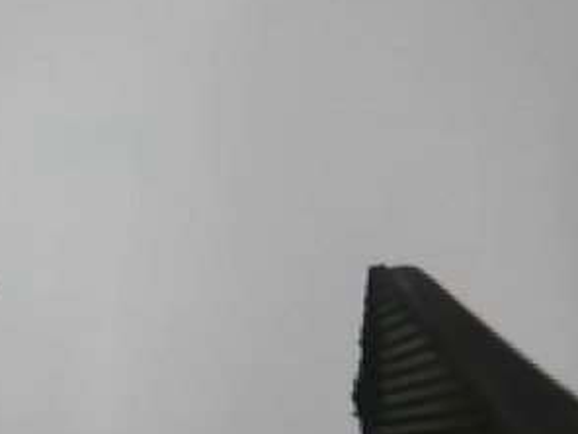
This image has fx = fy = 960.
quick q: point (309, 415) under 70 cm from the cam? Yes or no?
yes

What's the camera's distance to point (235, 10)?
48.1 cm or so.

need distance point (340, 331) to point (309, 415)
3.8 cm

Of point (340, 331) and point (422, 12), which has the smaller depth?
Point (340, 331) is the nearer one.

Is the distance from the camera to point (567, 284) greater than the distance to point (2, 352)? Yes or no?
yes

